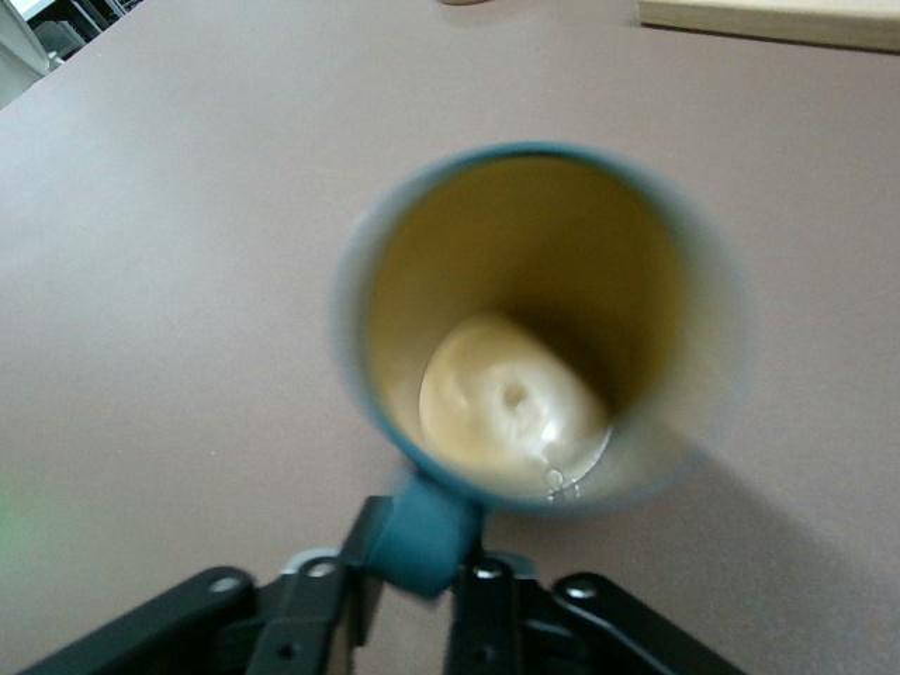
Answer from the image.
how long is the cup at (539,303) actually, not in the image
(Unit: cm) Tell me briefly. Best guess, 16.8 cm.
